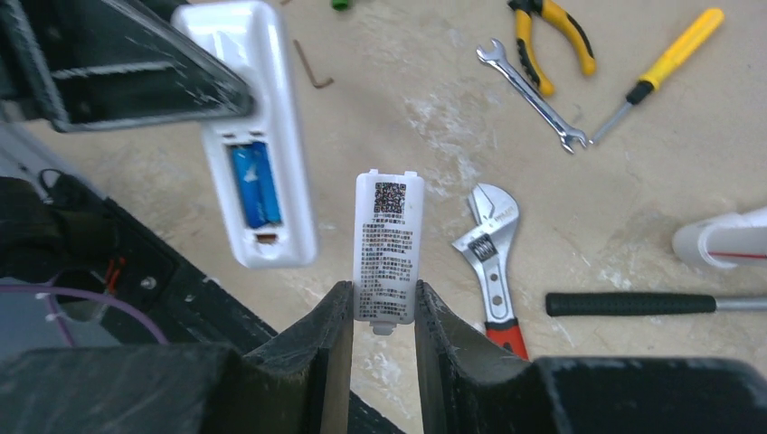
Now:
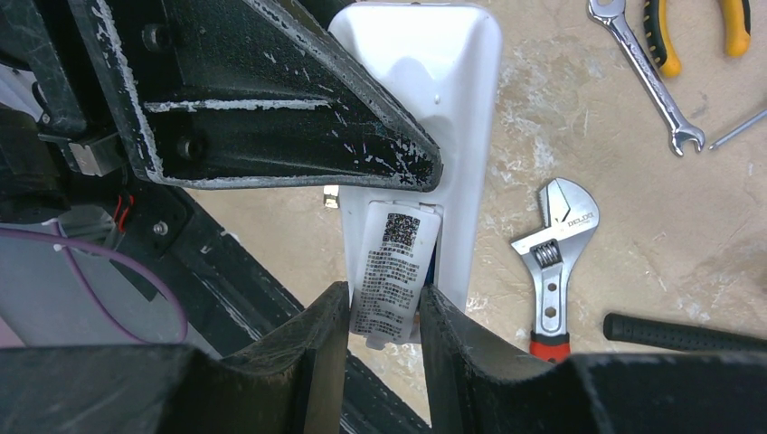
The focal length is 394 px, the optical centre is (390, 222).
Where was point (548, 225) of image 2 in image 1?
[479, 223]
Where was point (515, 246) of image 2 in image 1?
[455, 245]
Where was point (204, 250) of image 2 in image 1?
[189, 298]
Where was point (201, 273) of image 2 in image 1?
[186, 321]
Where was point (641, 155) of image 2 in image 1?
[543, 157]
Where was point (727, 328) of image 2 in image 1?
[648, 290]
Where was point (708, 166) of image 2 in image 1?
[595, 158]
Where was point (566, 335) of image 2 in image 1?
[515, 320]
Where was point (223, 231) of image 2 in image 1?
[206, 278]
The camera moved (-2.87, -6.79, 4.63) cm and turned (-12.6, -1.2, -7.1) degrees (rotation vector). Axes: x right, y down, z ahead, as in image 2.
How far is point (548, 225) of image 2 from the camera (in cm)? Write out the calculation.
Same point in image 1: (479, 223)
Lens distortion: small
Corrected for the turn = (479, 223) rotated by (12.6, 1.2, 7.1) degrees = (494, 147)
Disparity in y = 147 - 225 = -78 px
Pixels from centre = 147 - 222 = -75 px
Depth = (focal length × move down - pixels from centre × move ahead) / disparity = (394 × (-6.79) - (-75) × 4.63) / (-78) = (-2675.26 - (-347.25)) / (-78) = -2328.01 / (-78) = 29.8 cm
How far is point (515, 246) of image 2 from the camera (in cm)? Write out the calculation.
Same point in image 1: (455, 245)
Lens distortion: small
Corrected for the turn = (455, 245) rotated by (12.6, 1.2, 7.1) degrees = (466, 166)
Disparity in y = 166 - 246 = -80 px
Pixels from centre = 166 - 222 = -56 px
Depth = (focal length × move down - pixels from centre × move ahead) / disparity = (394 × (-6.79) - (-56) × 4.63) / (-80) = (-2675.26 - (-259.28)) / (-80) = -2415.98 / (-80) = 30.2 cm
